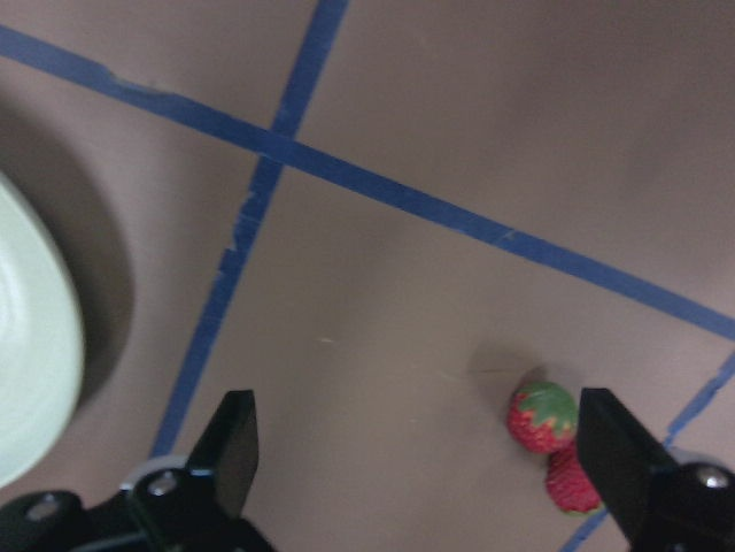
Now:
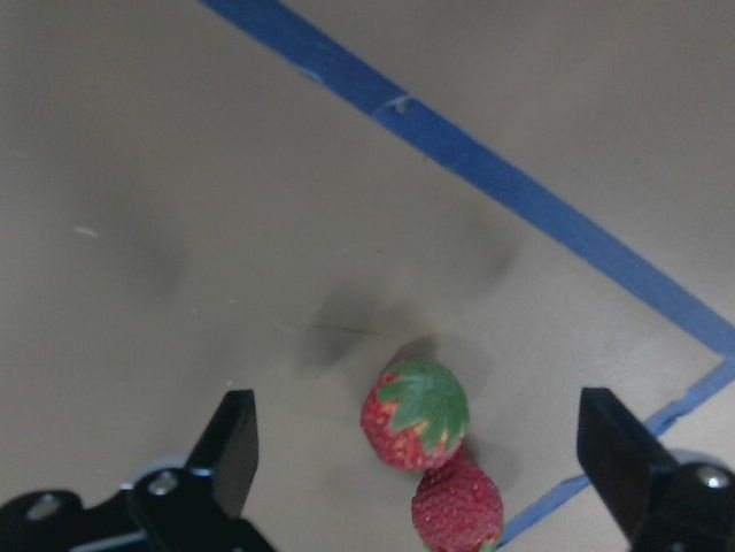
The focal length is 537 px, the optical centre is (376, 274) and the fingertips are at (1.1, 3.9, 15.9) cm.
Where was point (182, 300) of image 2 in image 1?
[383, 372]
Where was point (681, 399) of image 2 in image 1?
[717, 376]
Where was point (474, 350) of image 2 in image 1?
[572, 368]
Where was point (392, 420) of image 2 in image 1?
[533, 421]
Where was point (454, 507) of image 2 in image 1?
[577, 477]
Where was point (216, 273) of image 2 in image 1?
[404, 351]
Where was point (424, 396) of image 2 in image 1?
[550, 403]
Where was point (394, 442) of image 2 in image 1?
[535, 435]
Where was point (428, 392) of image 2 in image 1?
[552, 400]
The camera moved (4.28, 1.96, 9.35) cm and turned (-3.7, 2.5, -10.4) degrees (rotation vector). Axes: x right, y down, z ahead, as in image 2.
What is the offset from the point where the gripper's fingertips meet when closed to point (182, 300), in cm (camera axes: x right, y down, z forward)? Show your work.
Match in image 1: (383, 372)
Lens distortion: small
Without the rotation = (383, 372) rotated by (3.7, -2.5, 10.4) degrees = (345, 334)
Parallax in x = 345 − 182 = 163 px
Pixels from centre = 345 − 376 = -31 px
Depth = (focal length × move right − pixels from centre × move ahead) / parallax = (537 × 4.28 − (-31) × 9.35) / 163 = (2298.36 − (-289.85)) / 163 = 2588.21 / 163 = 15.9 cm
Right of the camera = (x − centre x) × depth / focal length = (182 − 376) × 15.9 / 537 = -5.7 cm
Down from the camera = (y − centre y) × depth / focal length = (300 − 274) × 15.9 / 537 = 0.8 cm
From the fingertips = (right, down, depth) − fingertips = (-5.7, 0.8, 15.9) − (1.1, 3.9, 15.9) = (-6.8, -3.1, 0.0) cm
Would the fingertips close on that exact spot? no
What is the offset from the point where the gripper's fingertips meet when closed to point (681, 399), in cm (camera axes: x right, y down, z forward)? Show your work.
Match in image 1: (717, 376)
Lens distortion: small
Without the rotation = (717, 376) rotated by (3.7, -2.5, 10.4) degrees = (661, 394)
Parallax in x = 661 − 681 = -20 px
Pixels from centre = 661 − 376 = 285 px
Depth = (focal length × move right − pixels from centre × move ahead) / parallax = (537 × 4.28 − 285 × 9.35) / (-20) = (2298.36 − 2664.75) / (-20) = -366.39 / (-20) = 18.3 cm
Right of the camera = (x − centre x) × depth / focal length = (681 − 376) × 18.3 / 537 = 10.4 cm
Down from the camera = (y − centre y) × depth / focal length = (399 − 274) × 18.3 / 537 = 4.3 cm
From the fingertips = (right, down, depth) − fingertips = (10.4, 4.3, 18.3) − (1.1, 3.9, 15.9) = (9.3, 0.4, 2.4) cm
Would the fingertips close on that exact spot? no
